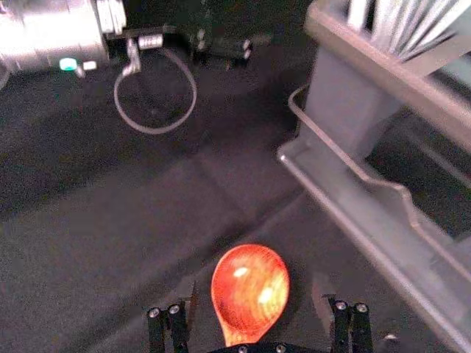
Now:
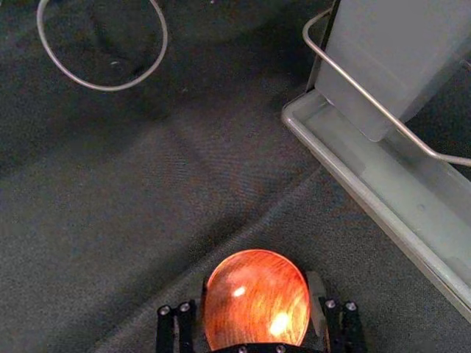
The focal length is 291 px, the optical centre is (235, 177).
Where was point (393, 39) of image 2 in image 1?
[339, 108]
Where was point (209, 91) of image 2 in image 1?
[223, 134]
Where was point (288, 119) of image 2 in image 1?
[281, 156]
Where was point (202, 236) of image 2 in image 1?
[215, 239]
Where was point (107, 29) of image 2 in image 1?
[149, 87]
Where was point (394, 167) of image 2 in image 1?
[359, 192]
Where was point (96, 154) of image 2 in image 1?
[139, 177]
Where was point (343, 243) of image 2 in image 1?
[320, 248]
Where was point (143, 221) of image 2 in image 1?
[172, 227]
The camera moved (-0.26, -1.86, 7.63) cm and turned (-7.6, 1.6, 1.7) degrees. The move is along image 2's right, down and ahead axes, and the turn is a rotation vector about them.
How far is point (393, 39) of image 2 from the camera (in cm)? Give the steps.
Match in image 1: (339, 108)
Lens distortion: small
With the camera's turn undone = (339, 108) rotated by (7.6, -1.6, -1.7) degrees = (331, 63)
Shift in x = 331 − 393 = -62 px
Pixels from centre = 331 − 235 = 96 px
Depth = (focal length × move right − pixels from centre × move ahead) / shift = (291 × (-0.26) − 96 × 7.63) / (-62) = (-75.66 − 732.48) / (-62) = -808.14 / (-62) = 13.0 cm
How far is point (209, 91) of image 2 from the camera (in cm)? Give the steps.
Match in image 1: (223, 134)
Lens distortion: small
With the camera's turn undone = (223, 134) rotated by (7.6, -1.6, -1.7) degrees = (212, 94)
Shift in x = 212 − 209 = 3 px, too small to triangulate
Depth by eye ≈ 25.1 cm
